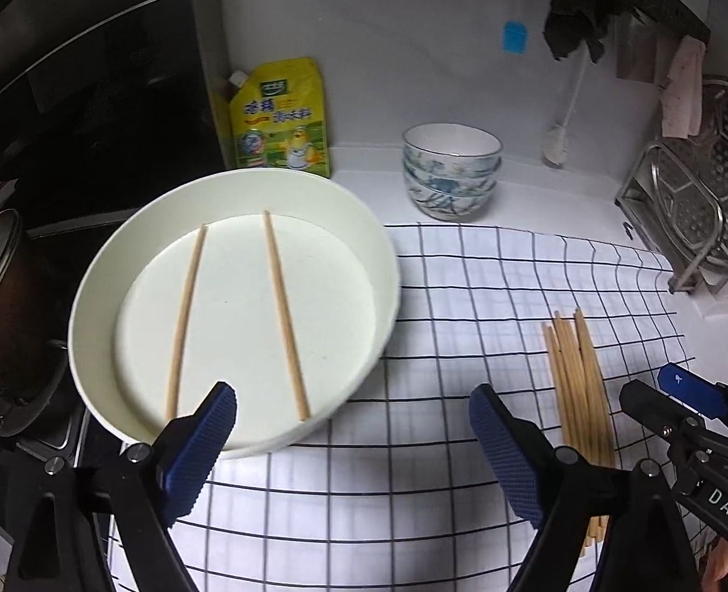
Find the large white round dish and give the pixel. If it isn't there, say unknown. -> (101, 271)
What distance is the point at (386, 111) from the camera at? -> Around 39.7 cm.
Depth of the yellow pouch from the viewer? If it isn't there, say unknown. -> Around 38.0 cm.
